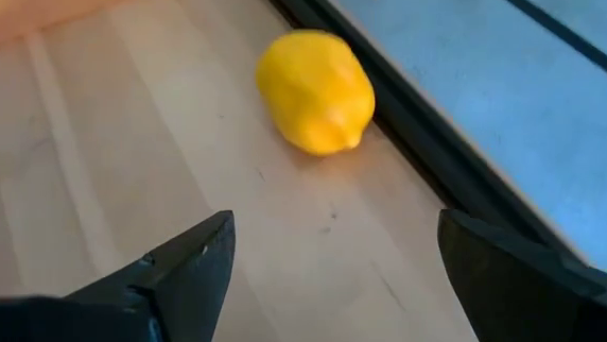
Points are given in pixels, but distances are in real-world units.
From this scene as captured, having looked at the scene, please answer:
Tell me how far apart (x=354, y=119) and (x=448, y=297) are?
8.8 centimetres

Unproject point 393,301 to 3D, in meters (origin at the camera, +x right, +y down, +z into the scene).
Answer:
(0.039, 0.057, 0.151)

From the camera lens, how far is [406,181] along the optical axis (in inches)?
6.86

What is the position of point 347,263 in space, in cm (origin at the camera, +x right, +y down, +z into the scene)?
(2.0, 4.2, 15.8)

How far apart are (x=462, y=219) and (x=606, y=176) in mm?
1263

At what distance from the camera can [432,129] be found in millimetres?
167

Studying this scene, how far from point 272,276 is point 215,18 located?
17.4cm

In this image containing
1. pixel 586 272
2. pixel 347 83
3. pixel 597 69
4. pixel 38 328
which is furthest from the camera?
pixel 597 69

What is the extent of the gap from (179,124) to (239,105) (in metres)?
0.035

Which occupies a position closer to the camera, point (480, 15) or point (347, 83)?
point (347, 83)

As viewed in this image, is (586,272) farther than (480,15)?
No

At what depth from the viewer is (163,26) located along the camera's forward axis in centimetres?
23.0

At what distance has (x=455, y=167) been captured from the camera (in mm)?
161

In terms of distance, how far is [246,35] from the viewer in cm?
22.2

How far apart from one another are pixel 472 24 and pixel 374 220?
142.2 centimetres

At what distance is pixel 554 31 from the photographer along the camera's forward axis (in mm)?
1305

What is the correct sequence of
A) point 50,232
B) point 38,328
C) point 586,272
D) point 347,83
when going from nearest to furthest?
point 38,328 → point 586,272 → point 347,83 → point 50,232

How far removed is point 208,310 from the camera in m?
0.086

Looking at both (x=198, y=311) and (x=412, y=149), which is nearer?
(x=198, y=311)

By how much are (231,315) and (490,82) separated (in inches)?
51.20

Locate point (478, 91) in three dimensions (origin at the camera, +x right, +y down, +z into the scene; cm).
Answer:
(59.7, -27.1, 118.1)

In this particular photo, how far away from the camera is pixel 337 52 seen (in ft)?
0.513

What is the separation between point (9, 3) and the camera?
213mm
